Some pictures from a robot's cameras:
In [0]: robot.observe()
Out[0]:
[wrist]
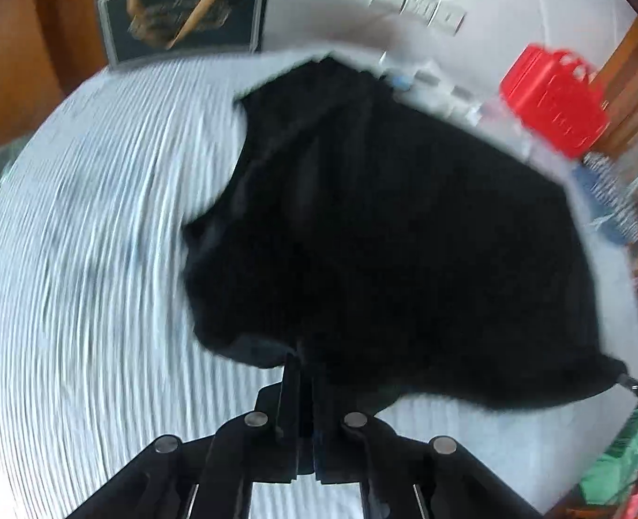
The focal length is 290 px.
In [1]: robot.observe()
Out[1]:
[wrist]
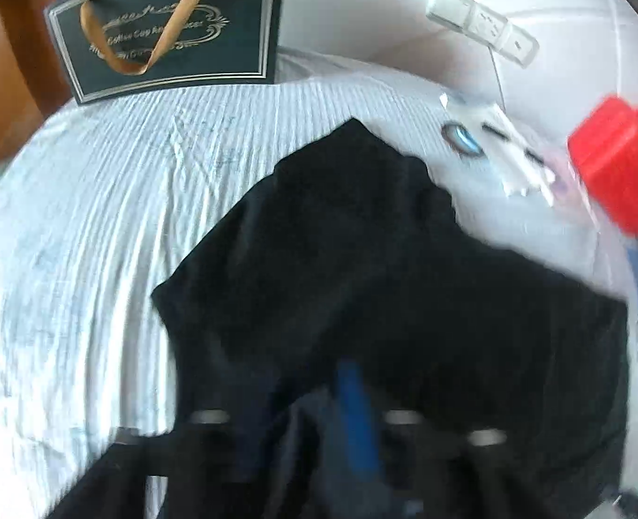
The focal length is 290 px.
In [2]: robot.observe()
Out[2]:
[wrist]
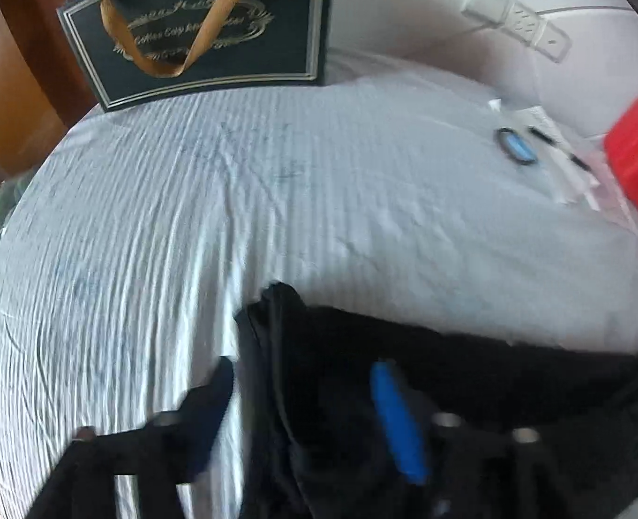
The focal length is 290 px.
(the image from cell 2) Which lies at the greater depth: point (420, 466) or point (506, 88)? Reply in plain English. point (506, 88)
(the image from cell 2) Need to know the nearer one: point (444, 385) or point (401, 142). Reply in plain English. Point (444, 385) is closer to the camera.
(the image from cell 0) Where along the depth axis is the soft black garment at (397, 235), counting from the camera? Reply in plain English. The soft black garment at (397, 235) sits about 25.3 centimetres away.
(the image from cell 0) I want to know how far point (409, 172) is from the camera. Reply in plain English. Around 28.8 centimetres.
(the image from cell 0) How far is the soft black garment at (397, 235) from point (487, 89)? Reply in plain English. I'd say 55.0 centimetres.
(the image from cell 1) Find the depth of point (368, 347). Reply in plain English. The camera is 17.8 centimetres from point (368, 347).
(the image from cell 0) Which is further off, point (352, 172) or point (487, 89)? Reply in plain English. The farther one is point (487, 89).
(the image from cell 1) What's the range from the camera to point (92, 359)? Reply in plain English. Estimated at 14.6 centimetres.
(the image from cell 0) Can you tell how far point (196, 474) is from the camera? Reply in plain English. Estimated at 5.5 centimetres.
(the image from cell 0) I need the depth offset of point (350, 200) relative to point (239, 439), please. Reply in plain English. Roughly 19.3 centimetres farther from the camera.
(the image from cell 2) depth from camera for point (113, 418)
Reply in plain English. Point (113, 418) sits about 13.9 centimetres away.
